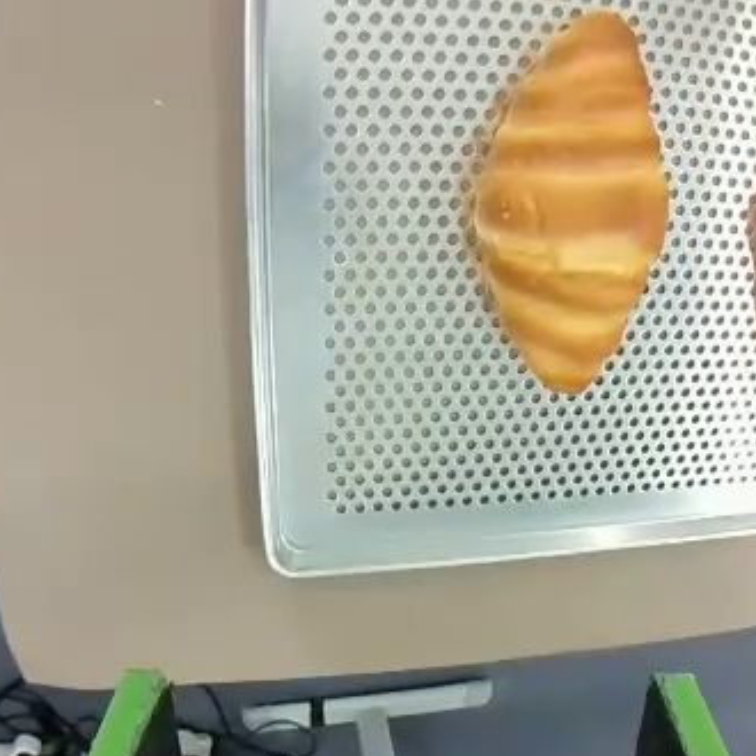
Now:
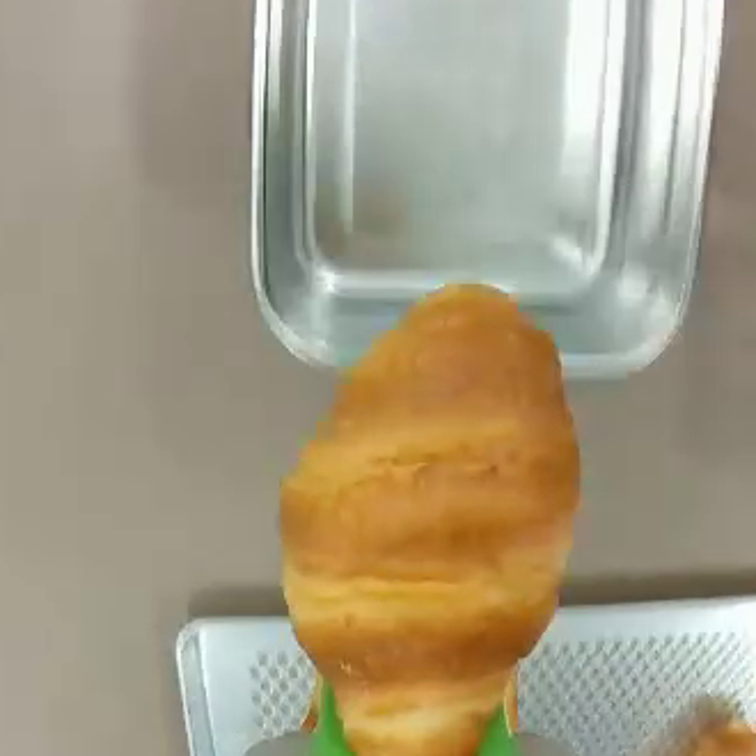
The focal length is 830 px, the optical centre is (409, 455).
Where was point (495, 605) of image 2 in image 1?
moved
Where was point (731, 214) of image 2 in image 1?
out of view
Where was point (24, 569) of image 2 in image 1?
out of view
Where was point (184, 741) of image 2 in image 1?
[233, 20]
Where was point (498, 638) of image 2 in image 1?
moved
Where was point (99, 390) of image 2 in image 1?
out of view
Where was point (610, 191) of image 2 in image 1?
out of view
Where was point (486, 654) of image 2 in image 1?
moved
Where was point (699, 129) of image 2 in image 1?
out of view
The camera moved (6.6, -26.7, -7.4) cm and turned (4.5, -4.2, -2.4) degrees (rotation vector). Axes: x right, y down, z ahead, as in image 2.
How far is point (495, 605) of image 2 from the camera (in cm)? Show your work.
Same point in image 1: it moved, so can't triangulate
Depth ≈ 11.1 cm
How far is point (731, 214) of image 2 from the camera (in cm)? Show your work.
Same point in image 1: out of view, so can't triangulate
Depth ≈ 28.3 cm
